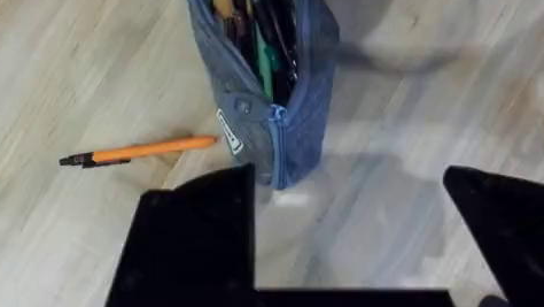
The spot at (74, 300) has a depth from the camera of 37 cm.
The 3D distance between the spot at (401, 252) and the spot at (74, 300) comes to 29 cm.
Measured from the camera, the spot at (173, 41) is 40 cm away.
Measured from the camera, the spot at (402, 15) is 39 cm away.
